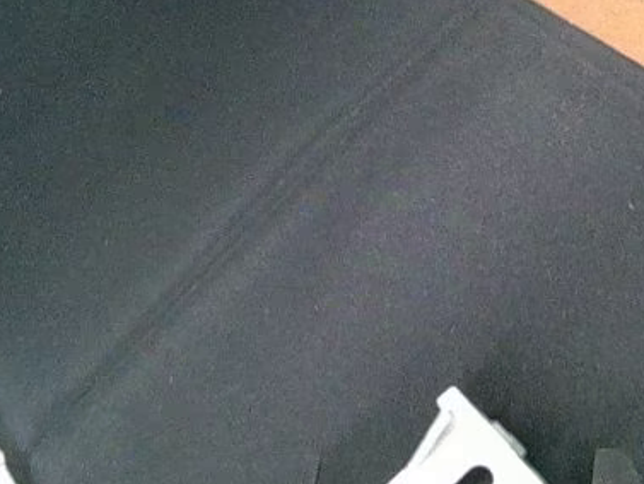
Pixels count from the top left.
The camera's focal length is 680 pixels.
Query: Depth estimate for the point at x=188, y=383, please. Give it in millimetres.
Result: About 256 mm.
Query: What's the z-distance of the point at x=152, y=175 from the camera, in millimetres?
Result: The point at x=152, y=175 sits about 299 mm away.
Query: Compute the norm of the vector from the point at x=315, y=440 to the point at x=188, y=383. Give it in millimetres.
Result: About 55 mm, straight-line.
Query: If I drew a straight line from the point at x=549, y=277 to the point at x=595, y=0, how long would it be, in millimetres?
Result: Straight line: 100 mm.
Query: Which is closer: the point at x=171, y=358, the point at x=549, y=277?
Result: The point at x=549, y=277, it seems.
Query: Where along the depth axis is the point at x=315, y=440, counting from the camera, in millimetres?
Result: Estimated at 231 mm.
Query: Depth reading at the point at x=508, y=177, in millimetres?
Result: Close to 240 mm.
